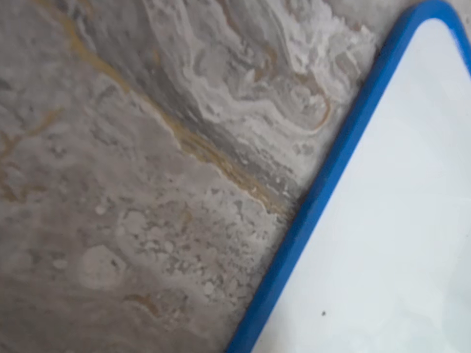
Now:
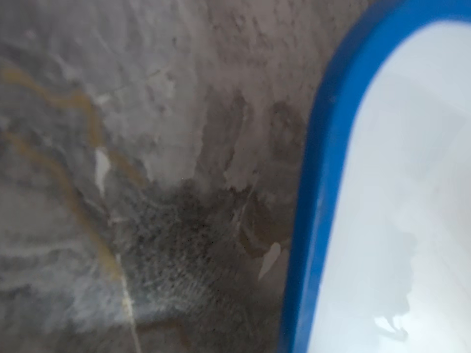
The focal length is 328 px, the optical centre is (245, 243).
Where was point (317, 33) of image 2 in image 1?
out of view
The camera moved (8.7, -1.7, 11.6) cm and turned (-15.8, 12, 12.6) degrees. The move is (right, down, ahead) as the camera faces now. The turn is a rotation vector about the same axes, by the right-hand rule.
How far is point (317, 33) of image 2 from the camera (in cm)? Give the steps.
Same point in image 1: out of view, so can't triangulate
Estimated depth ≈ 9.3 cm
